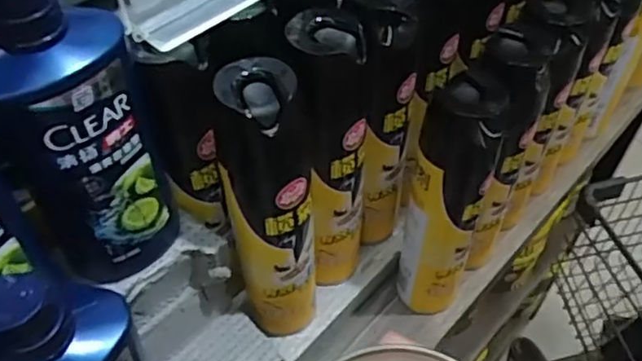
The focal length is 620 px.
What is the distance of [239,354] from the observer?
0.525 meters

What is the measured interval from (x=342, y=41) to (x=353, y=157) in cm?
10.1

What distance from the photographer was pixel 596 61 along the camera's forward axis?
609mm

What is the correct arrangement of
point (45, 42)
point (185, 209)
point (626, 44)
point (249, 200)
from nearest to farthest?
point (45, 42) < point (249, 200) < point (185, 209) < point (626, 44)

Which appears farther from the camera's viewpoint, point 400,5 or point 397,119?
point 397,119

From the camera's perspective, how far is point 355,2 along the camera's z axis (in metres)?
0.447

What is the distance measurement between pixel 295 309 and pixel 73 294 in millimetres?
264

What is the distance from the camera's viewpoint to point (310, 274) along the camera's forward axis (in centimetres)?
52.5

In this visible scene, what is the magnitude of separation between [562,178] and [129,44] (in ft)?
1.870

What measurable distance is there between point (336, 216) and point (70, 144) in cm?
24.6

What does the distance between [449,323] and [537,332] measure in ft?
3.020

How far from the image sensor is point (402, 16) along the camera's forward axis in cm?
45.3

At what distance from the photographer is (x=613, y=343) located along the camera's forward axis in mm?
995

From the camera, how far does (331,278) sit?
2.008ft

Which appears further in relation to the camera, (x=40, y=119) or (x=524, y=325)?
(x=524, y=325)

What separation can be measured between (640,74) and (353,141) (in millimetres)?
563

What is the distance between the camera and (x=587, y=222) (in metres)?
0.965

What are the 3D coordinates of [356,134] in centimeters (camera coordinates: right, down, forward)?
(2.7, -3.5, 47.0)

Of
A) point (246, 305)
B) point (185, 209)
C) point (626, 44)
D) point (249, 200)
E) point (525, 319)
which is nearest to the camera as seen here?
point (249, 200)

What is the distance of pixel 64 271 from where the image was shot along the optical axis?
0.451 metres

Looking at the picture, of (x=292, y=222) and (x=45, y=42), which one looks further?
(x=292, y=222)

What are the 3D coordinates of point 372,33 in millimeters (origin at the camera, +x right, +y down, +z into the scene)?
(37, -105, 447)

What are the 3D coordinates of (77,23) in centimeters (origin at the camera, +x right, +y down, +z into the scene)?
(-13.1, -8.5, 33.8)
